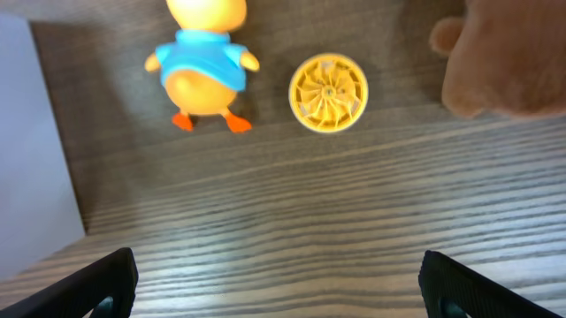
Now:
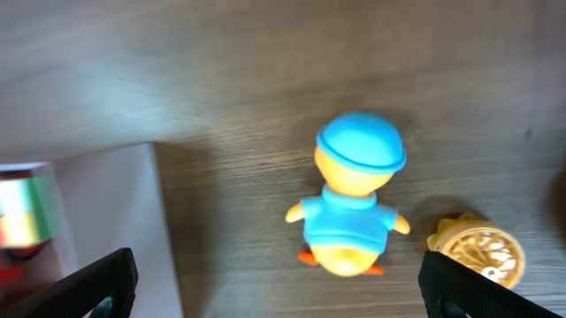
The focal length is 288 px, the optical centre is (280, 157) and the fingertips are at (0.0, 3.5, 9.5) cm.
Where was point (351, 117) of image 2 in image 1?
out of view
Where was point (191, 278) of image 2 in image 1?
[83, 164]
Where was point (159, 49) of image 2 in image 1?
out of view
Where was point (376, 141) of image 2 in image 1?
out of view
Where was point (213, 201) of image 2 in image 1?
[96, 78]
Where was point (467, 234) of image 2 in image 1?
[310, 64]
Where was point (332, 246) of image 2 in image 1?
[176, 70]
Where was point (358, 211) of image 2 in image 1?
[204, 43]
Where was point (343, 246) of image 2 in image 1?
[185, 68]
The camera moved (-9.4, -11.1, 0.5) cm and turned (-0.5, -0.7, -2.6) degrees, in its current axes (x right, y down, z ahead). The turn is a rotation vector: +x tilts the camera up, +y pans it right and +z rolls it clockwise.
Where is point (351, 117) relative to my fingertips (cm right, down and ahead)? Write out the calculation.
Match in image 1: out of view, so can't triangulate
Depth by eye ≈ 17.1 cm
Right of the camera = (x - centre x) × depth / focal length = (351 - 280) × 17.1 / 288 = 4.2 cm
Down from the camera = (y - centre y) × depth / focal length = (117 - 157) × 17.1 / 288 = -2.4 cm
Offset = (right, down, depth) - fingertips = (4.2, -2.4, 17.1) - (0.0, 3.5, 9.5) = (4.2, -5.9, 7.6) cm
Is that point where the fingertips would close? no
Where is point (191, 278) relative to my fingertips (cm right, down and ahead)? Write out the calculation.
Match in image 1: (83, 164)
Lens distortion: small
Without the rotation = (83, 164) rotated by (0.5, 0.7, 2.6) degrees = (88, 153)
Disparity in y = 153 - 278 = -125 px
Pixels from centre = 153 - 157 = -4 px
Depth = (focal length × move down - pixels from centre × move ahead) / disparity = (288 × (-11.1) - (-4) × 0.5) / (-125) = (-3196.8 - (-2)) / (-125) = -3194.8 / (-125) = 25.6 cm
Right of the camera = (x - centre x) × depth / focal length = (191 - 280) × 25.6 / 288 = -7.9 cm
Down from the camera = (y - centre y) × depth / focal length = (278 - 157) × 25.6 / 288 = 10.8 cm
Offset = (right, down, depth) - fingertips = (-7.9, 10.8, 25.6) - (0.0, 3.5, 9.5) = (-7.9, 7.3, 16.1) cm
Is that point where the fingertips would close? no
